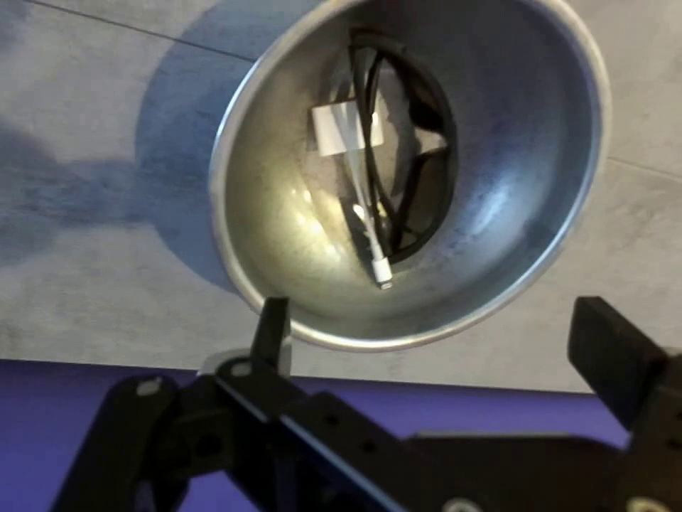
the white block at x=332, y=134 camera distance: 285 mm
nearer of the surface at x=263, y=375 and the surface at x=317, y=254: the surface at x=263, y=375
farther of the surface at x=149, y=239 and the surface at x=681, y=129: the surface at x=681, y=129
